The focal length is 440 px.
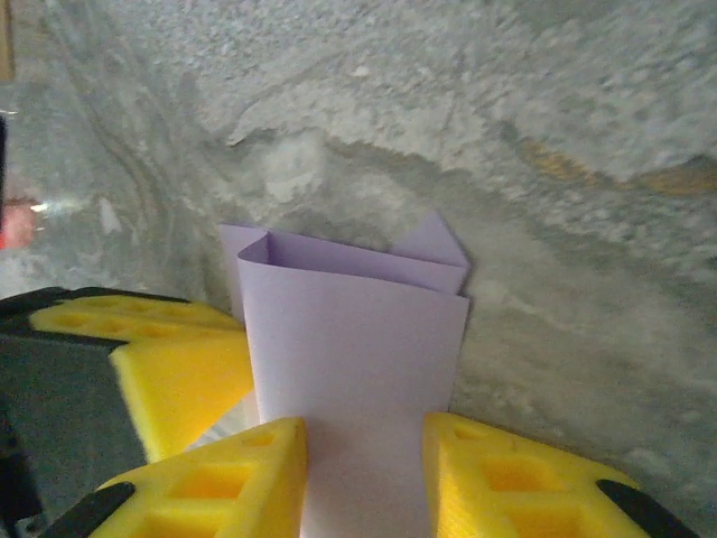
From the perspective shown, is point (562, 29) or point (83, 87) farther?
point (83, 87)

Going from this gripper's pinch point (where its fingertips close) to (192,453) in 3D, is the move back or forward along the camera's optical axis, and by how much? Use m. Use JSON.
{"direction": "back", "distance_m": 0.020}

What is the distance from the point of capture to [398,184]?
3.50 inches

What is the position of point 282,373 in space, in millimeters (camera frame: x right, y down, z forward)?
(-18, 24, 100)

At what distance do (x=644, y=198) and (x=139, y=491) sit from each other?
8.4 centimetres

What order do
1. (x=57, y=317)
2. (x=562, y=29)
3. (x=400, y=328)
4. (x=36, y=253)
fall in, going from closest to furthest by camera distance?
(x=562, y=29) → (x=400, y=328) → (x=57, y=317) → (x=36, y=253)

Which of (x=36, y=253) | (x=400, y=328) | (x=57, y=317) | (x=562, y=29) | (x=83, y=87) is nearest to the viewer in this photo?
(x=562, y=29)

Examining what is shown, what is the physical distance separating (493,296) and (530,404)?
0.070 feet

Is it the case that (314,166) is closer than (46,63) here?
Yes

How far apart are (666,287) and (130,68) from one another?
17.0cm

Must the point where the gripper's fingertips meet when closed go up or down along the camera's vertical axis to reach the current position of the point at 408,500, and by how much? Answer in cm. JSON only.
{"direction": "down", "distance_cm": 1.8}

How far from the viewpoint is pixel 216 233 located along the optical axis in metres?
0.140

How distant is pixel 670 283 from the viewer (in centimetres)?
6.2

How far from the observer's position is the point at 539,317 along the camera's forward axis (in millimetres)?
76

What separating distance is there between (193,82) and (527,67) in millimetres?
100

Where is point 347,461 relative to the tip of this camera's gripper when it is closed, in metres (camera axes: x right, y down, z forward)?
(-0.004, 0.009, 0.007)

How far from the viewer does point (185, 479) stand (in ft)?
0.224

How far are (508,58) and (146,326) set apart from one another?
115mm

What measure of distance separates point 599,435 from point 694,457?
0.042ft

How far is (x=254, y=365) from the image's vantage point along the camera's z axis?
0.111m

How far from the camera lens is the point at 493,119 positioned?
0.239ft

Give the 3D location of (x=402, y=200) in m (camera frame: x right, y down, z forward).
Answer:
(0.009, -0.014, 0.089)

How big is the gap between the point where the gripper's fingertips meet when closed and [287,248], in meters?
0.050

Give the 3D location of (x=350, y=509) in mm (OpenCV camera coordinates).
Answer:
(-2, 58, 105)

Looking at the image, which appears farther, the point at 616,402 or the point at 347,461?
the point at 347,461

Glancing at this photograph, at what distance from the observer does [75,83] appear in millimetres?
188

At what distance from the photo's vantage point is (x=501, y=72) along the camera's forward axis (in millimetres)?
70
